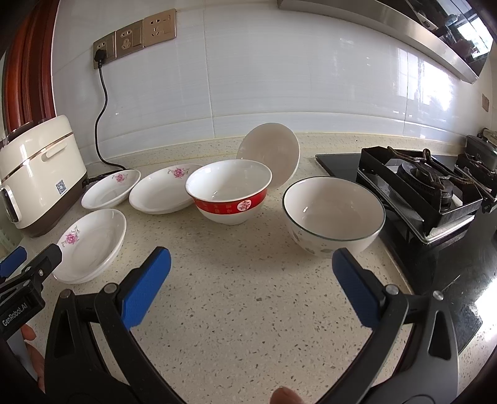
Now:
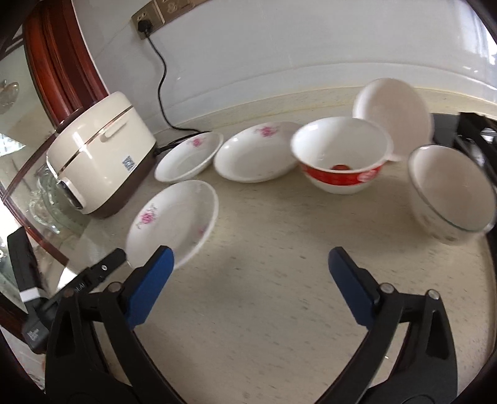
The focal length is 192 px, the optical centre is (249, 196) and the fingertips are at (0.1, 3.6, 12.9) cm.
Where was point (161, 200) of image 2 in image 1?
[83, 223]
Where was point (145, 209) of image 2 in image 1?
[70, 230]
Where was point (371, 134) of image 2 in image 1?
[259, 173]
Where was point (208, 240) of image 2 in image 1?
[117, 259]
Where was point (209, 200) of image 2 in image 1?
[120, 226]
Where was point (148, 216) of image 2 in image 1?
[71, 236]
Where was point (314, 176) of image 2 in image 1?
[200, 207]
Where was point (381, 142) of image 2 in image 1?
[267, 178]
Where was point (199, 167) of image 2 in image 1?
[118, 198]
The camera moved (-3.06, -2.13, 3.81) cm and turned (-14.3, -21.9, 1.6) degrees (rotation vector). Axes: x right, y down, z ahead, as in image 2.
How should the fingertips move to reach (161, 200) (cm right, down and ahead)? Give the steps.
Same point in image 1: (83, 223)
Lens distortion: too large to triangulate
Depth ~ 26.6 cm
Right of the camera ~ -13.2 cm
Down from the camera ~ 0.6 cm
Offset = (right, down, depth) - fingertips = (-13.2, 0.6, 26.6) - (0.1, 3.6, 12.9) = (-13.3, -3.0, 13.7) cm
Between the fingers? no
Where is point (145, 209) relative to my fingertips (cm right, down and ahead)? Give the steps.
Same point in image 1: (70, 230)
Lens distortion: too large to triangulate
Depth ~ 25.6 cm
Right of the camera ~ -15.5 cm
Down from the camera ~ 1.9 cm
Offset = (right, down, depth) - fingertips = (-15.5, 1.9, 25.6) - (0.1, 3.6, 12.9) = (-15.6, -1.7, 12.7) cm
Between the fingers? no
